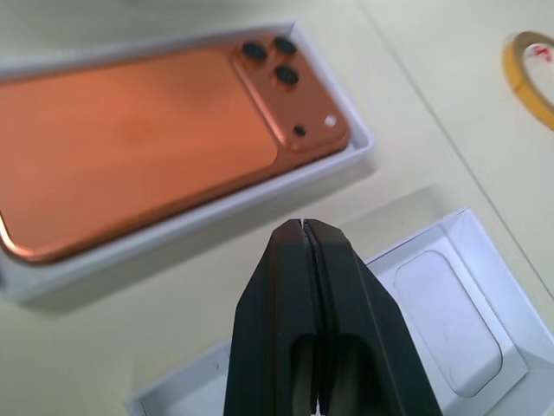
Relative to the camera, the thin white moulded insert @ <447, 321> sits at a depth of 19 centimetres.
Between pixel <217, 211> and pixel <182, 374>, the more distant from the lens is pixel <217, 211>.
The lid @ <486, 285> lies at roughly 20 centimetres from the camera.
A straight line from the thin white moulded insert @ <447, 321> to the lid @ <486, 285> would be 3 centimetres long.
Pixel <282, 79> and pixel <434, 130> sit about 12 centimetres from each other.
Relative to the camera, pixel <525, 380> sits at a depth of 18 centimetres.
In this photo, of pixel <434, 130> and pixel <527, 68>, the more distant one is pixel <527, 68>.
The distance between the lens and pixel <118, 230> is 14 centimetres.
